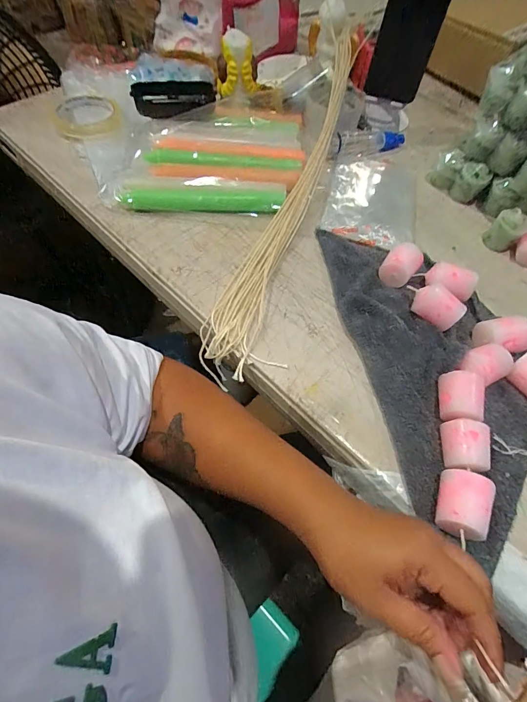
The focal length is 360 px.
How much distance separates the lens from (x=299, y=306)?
0.393 metres

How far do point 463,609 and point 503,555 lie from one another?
0.114 meters

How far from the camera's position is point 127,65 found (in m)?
0.614

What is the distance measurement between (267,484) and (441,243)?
0.379 metres

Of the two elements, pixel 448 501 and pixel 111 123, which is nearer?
pixel 448 501

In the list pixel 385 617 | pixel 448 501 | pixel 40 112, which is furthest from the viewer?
pixel 40 112

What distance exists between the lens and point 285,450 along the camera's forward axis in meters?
0.287

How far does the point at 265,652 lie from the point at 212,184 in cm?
59.3

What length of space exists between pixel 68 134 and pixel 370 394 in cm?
53.4

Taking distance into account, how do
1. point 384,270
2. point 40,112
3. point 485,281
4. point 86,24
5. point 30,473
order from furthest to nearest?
point 86,24
point 40,112
point 485,281
point 384,270
point 30,473

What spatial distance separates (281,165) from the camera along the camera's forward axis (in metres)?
0.481

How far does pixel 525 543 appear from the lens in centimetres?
29.0

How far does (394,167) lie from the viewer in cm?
53.3

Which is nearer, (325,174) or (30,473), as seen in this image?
(30,473)

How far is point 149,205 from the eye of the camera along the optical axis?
444 millimetres

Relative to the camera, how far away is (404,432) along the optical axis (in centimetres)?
31.8

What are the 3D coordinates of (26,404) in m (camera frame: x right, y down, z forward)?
(-0.121, 0.027, 0.183)

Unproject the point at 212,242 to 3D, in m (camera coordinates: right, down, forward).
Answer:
(-0.061, -0.131, 0.431)

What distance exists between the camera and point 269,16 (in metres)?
0.582

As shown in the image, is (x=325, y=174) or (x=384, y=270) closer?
(x=384, y=270)

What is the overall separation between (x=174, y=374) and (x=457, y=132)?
24.11 inches

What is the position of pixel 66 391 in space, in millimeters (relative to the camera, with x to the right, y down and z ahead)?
(-114, 23, 208)

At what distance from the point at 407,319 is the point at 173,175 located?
1.097ft
